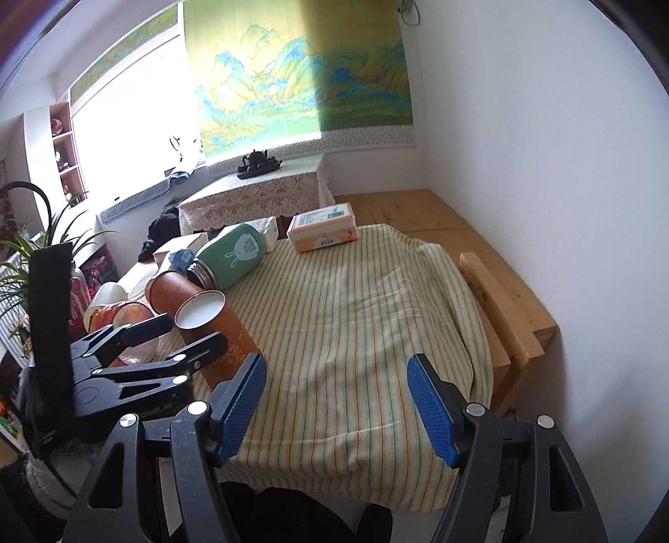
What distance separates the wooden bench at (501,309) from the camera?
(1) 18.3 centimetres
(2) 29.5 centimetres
2

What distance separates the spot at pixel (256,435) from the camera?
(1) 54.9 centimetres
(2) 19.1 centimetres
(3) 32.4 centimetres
2

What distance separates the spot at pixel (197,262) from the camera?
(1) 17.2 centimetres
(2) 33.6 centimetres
2

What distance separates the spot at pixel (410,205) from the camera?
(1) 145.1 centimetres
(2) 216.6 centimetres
1

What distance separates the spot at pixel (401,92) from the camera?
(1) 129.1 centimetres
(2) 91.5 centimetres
1

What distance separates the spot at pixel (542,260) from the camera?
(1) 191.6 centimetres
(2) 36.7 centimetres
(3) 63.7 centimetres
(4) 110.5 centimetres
3

